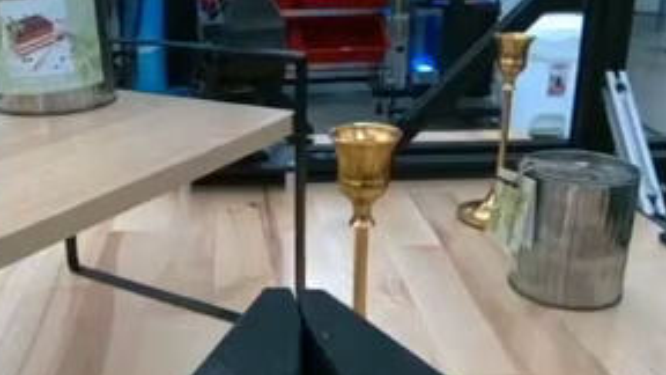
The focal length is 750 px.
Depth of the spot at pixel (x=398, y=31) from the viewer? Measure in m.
roughly 3.352 meters
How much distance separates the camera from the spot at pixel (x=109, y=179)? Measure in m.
roughly 0.311 meters
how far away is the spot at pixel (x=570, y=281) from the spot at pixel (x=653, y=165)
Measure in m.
roughly 0.296 meters
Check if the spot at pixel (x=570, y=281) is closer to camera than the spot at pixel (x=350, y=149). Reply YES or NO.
NO
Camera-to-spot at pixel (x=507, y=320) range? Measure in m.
roughly 0.509 meters
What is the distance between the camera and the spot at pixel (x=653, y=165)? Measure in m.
roughly 0.769 meters
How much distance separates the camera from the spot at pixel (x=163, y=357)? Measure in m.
roughly 0.448 meters
